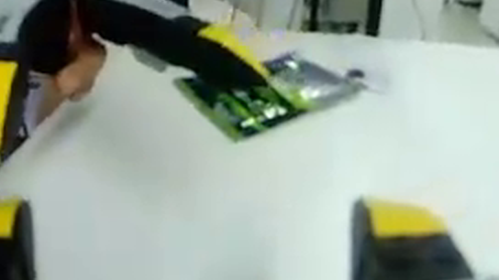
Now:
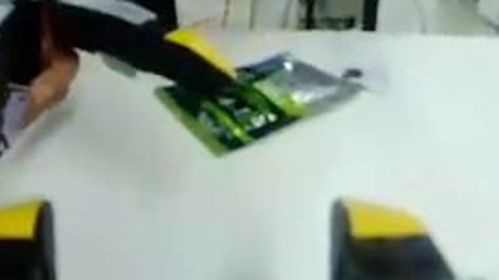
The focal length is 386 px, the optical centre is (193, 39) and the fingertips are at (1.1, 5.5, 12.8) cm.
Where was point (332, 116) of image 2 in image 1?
[336, 113]
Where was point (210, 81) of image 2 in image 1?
[233, 74]
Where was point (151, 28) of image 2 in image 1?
[183, 23]
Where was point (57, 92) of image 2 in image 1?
[83, 84]
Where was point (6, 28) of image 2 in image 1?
[32, 18]
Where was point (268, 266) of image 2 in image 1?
[270, 263]
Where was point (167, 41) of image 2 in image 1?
[201, 36]
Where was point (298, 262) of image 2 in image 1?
[299, 261]
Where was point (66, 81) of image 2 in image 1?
[93, 73]
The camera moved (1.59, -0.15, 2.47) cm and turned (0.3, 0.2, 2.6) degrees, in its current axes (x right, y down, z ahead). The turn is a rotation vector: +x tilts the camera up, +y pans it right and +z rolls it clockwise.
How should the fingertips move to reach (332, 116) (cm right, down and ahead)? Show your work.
Same point in image 1: (336, 113)
Lens distortion: too large to triangulate
Estimated depth ≈ 30.7 cm
Right of the camera ≈ 11.8 cm
Down from the camera ≈ 6.5 cm
From the fingertips = (right, down, depth) - fingertips = (11.8, 6.5, 30.7) - (1.1, 5.5, 12.8) = (10.7, 1.0, 17.9) cm
Between the fingers? no
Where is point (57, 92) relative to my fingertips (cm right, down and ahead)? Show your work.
Same point in image 1: (83, 84)
Lens distortion: too large to triangulate
Estimated depth ≈ 24.7 cm
Right of the camera ≈ -9.1 cm
Down from the camera ≈ 3.6 cm
From the fingertips = (right, down, depth) - fingertips = (-9.1, 3.6, 24.7) - (1.1, 5.5, 12.8) = (-10.2, -1.9, 11.9) cm
Between the fingers? no
